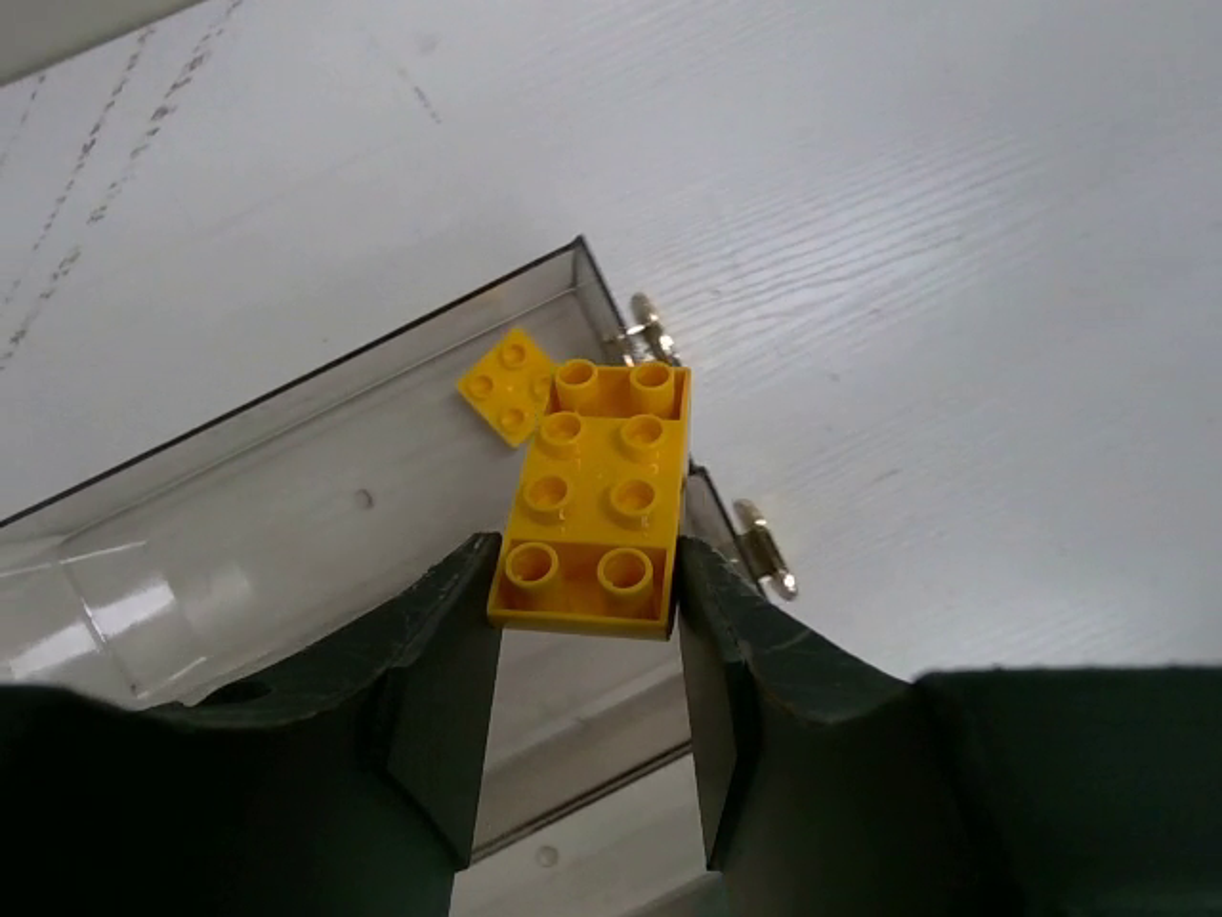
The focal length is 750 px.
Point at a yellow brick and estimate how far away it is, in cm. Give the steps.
Position in the image: (592, 533)
Opposite edges: (519, 488), (681, 504)
Size in pixels = sqrt((681 - 519)^2 + (504 - 488)^2) = 163 px
Real size: about 3.0 cm
Distance = focal length * real size / size in pixels = 750 * 3.0 / 163 = 13.8 cm
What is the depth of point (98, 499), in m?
0.266
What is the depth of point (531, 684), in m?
0.292
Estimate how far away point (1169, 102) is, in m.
0.303
